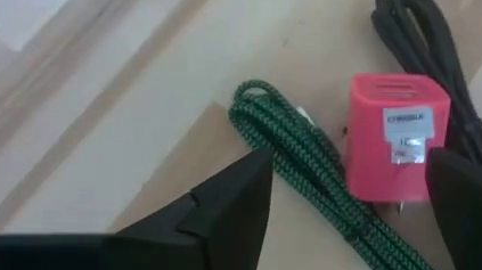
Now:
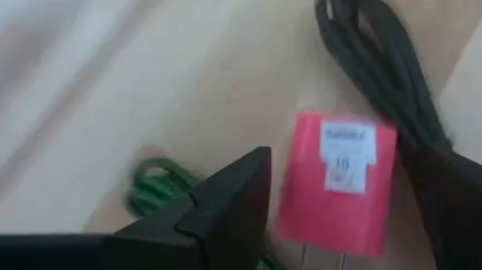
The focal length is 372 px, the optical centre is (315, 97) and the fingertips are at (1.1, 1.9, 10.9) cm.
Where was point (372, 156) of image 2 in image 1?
[430, 130]
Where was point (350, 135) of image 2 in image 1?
[410, 117]
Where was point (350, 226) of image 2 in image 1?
[411, 186]
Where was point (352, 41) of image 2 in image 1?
[406, 30]
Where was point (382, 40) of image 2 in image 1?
[429, 31]
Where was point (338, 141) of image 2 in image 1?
[400, 124]
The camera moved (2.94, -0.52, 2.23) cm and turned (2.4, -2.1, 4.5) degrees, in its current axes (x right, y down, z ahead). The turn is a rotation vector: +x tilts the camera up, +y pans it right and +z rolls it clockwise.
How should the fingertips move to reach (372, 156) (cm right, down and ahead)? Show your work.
Same point in image 1: (430, 130)
Lens distortion: small
Without the rotation = (430, 130) rotated by (-2.4, 2.1, -4.5) degrees = (449, 136)
Shift in x = 449 - 372 = 77 px
Pixels from centre = 449 - 315 = 134 px
Depth = (focal length * move right - pixels from centre * move ahead) / shift = (372 * 2.94 - 134 * 2.23) / 77 = (1093.68 - 298.82) / 77 = 794.86 / 77 = 10.3 cm
Right of the camera = (x - centre x) * depth / focal length = (372 - 315) * 10.3 / 372 = 1.6 cm
Down from the camera = (y - centre y) * depth / focal length = (156 - 97) * 10.3 / 372 = 1.6 cm
Offset = (right, down, depth) - fingertips = (1.6, 1.6, 10.3) - (1.1, 1.9, 10.9) = (0.5, -0.3, -0.6) cm
Is that point where the fingertips would close? yes
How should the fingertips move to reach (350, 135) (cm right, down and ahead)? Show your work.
Same point in image 1: (410, 117)
Lens distortion: small
Without the rotation = (410, 117) rotated by (-2.4, 2.1, -4.5) degrees = (427, 125)
Shift in x = 427 - 350 = 77 px
Pixels from centre = 427 - 315 = 112 px
Depth = (focal length * move right - pixels from centre * move ahead) / shift = (372 * 2.94 - 112 * 2.23) / 77 = (1093.68 - 249.76) / 77 = 843.92 / 77 = 11.0 cm
Right of the camera = (x - centre x) * depth / focal length = (350 - 315) * 11.0 / 372 = 1.0 cm
Down from the camera = (y - centre y) * depth / focal length = (135 - 97) * 11.0 / 372 = 1.1 cm
Offset = (right, down, depth) - fingertips = (1.0, 1.1, 11.0) - (1.1, 1.9, 10.9) = (-0.1, -0.8, 0.1) cm
Is that point where the fingertips would close? yes
